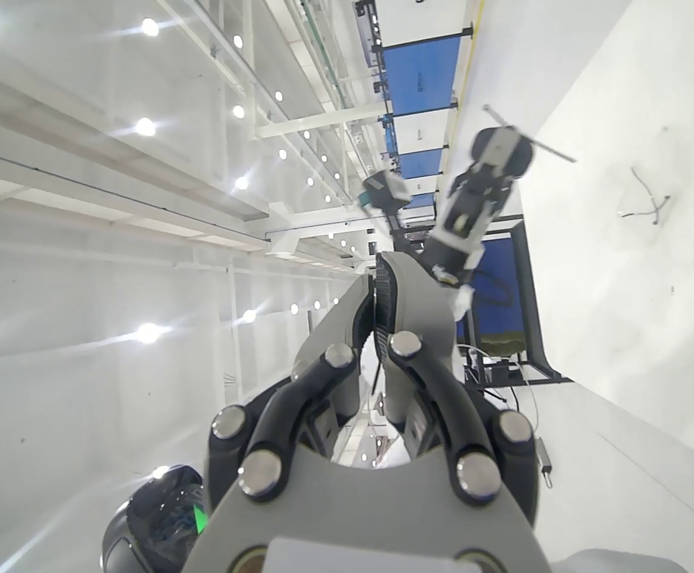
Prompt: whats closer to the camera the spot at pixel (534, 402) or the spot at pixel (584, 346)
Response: The closer one is the spot at pixel (584, 346).

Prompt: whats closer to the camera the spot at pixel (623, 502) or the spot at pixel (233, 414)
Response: The closer one is the spot at pixel (233, 414).

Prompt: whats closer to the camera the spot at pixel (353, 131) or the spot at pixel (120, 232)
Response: The closer one is the spot at pixel (120, 232).

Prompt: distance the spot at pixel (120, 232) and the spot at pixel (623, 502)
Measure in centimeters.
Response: 475 centimetres

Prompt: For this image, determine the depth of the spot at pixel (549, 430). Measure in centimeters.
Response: 239 centimetres from the camera.

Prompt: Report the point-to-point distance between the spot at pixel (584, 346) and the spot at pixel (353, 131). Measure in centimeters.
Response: 656 centimetres or so.

